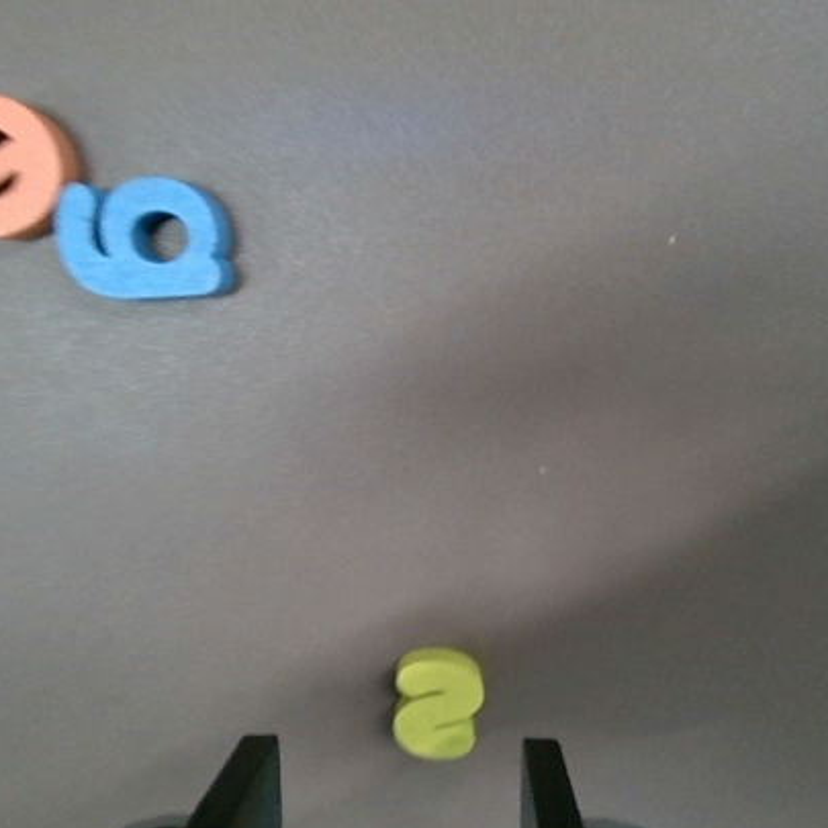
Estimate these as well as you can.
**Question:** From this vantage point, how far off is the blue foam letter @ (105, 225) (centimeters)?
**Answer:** 16 centimeters

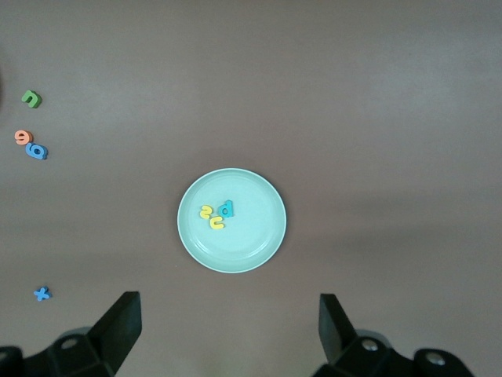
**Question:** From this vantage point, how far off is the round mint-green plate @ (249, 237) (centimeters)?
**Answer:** 58 centimeters

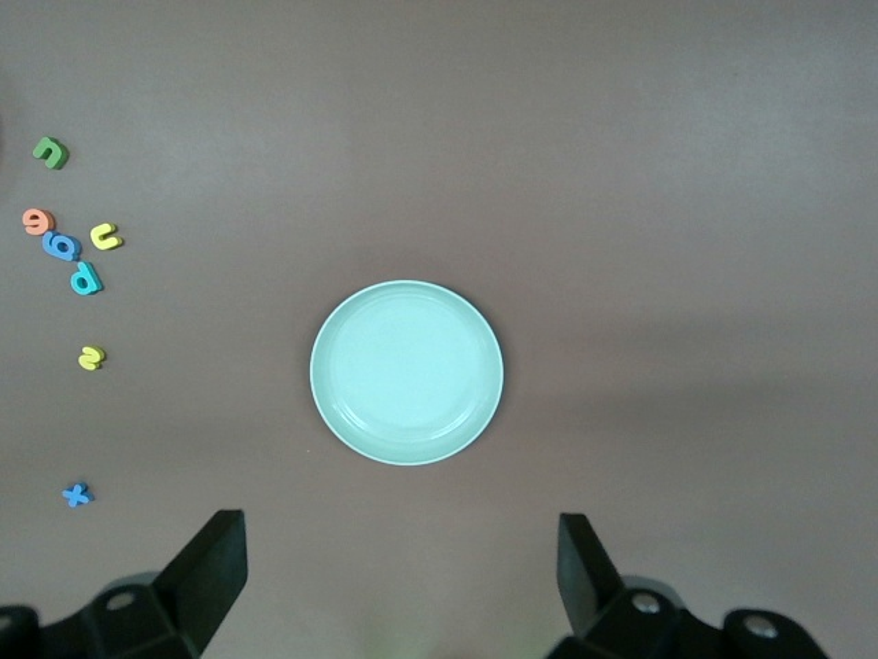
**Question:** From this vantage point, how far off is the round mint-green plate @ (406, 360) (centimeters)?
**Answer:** 56 centimeters

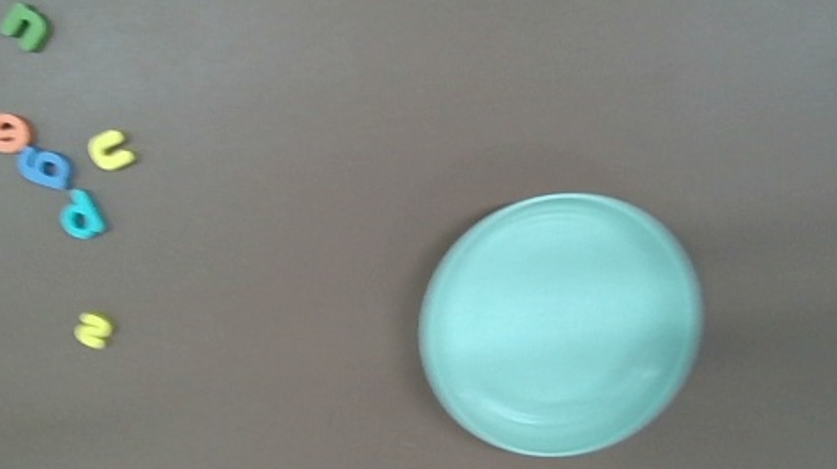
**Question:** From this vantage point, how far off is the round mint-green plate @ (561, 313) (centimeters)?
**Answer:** 51 centimeters

